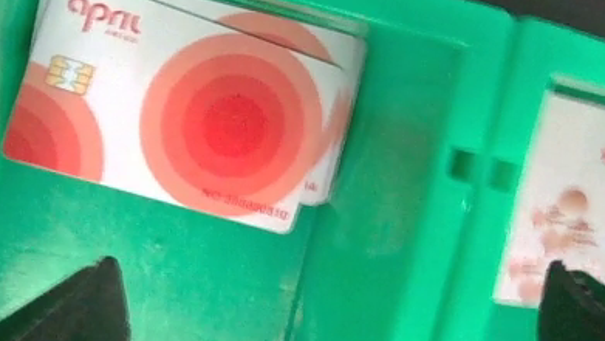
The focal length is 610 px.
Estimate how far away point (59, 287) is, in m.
0.082
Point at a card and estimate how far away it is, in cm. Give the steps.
Pixel: (147, 99)
Edge pixels: (29, 61), (320, 148)
Size in pixels = √((320 - 29)² + (148 - 61)²) = 304 px
True size ≈ 8.3 cm
Depth = focal length × true size / size in pixels = 610 × 8.3 / 304 = 16.7 cm
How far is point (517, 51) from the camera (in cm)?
13.4
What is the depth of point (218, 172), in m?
0.174
